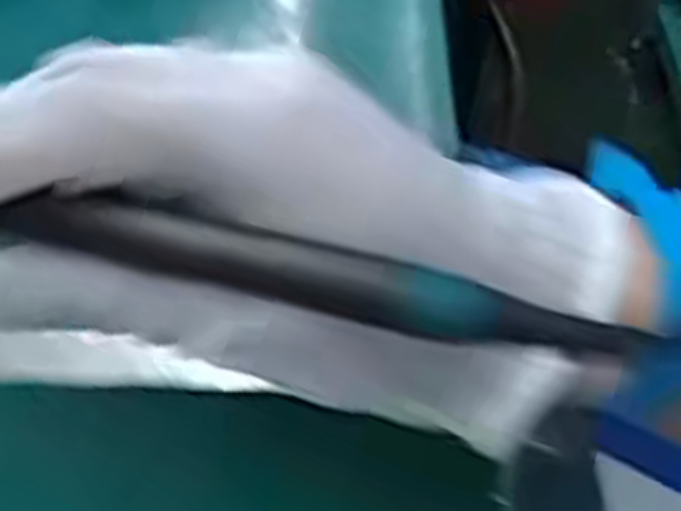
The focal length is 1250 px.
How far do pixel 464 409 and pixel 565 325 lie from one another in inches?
1.39

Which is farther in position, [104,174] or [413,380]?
[413,380]

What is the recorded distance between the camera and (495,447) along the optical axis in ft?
0.904

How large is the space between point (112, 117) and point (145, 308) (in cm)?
4.2

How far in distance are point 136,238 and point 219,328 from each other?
27 mm

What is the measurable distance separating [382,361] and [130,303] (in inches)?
2.19

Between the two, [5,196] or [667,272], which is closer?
[5,196]

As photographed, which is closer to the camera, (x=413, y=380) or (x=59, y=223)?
(x=59, y=223)

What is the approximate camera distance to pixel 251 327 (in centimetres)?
26.0

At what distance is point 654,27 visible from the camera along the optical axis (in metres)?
1.817

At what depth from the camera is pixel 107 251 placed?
25.0cm

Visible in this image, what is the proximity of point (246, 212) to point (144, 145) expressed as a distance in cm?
2.5

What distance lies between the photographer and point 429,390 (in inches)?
10.78

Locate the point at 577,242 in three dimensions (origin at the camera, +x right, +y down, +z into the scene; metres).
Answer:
(0.053, -0.003, 0.287)

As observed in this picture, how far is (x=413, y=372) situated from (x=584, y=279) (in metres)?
0.043

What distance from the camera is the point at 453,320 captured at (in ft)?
0.815

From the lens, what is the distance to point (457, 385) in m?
0.273

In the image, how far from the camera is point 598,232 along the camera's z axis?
0.962ft

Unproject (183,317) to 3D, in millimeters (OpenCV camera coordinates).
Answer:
(-33, 13, 258)

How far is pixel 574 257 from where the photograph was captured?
28.3 cm

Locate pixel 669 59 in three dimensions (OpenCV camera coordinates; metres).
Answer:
(0.467, -0.281, 1.837)
